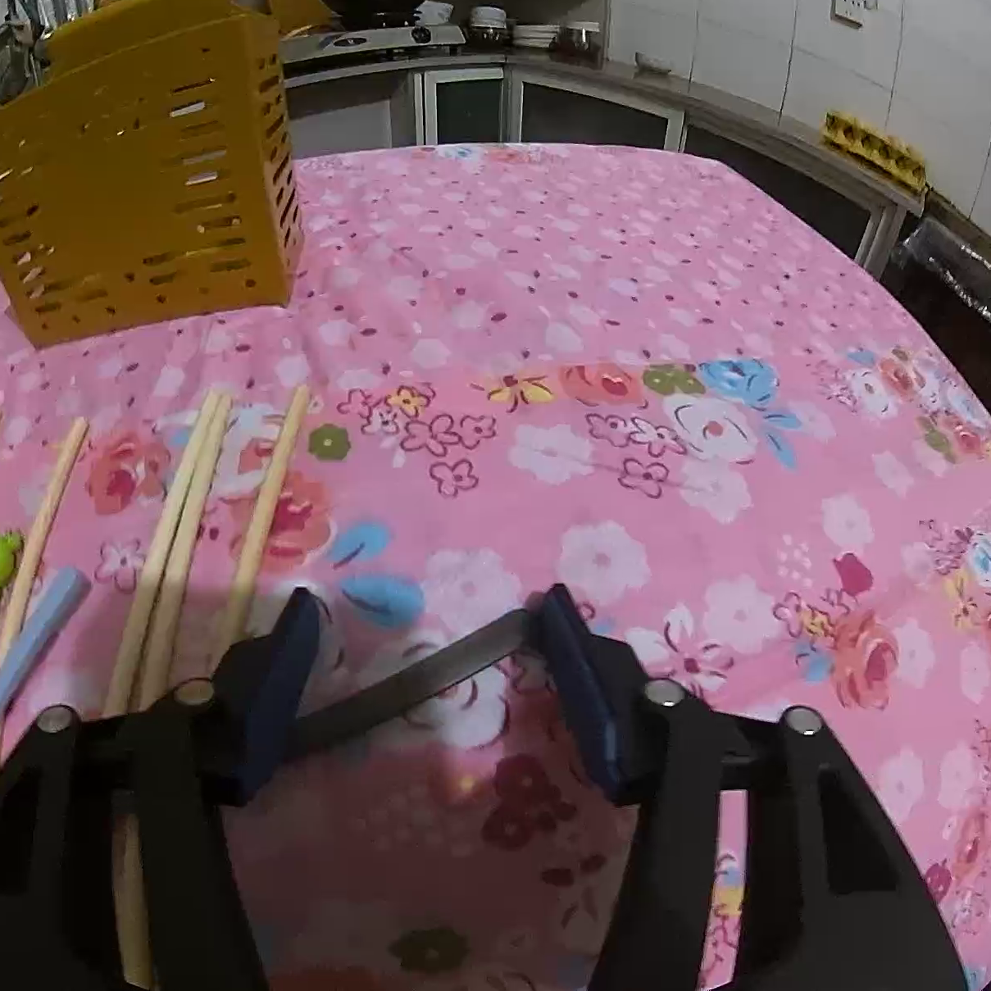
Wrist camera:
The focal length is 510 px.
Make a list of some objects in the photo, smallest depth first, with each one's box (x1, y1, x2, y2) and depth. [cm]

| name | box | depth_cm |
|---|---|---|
| dark gray strip | [284, 609, 530, 761] | 10.5 |
| gas stove | [280, 25, 465, 66] | 82.9 |

